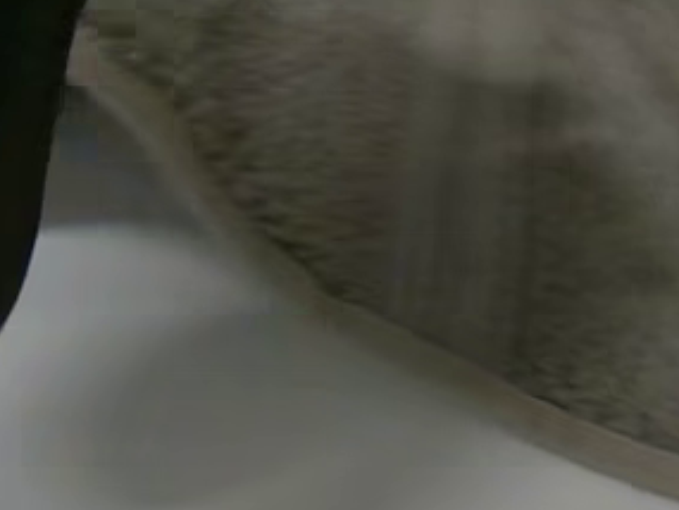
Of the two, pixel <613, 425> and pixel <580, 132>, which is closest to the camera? pixel <613, 425>
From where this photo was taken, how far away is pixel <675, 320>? 9.6 inches
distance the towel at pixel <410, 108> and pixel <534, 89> 1.6 inches
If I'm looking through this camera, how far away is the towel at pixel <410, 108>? 10.1 inches
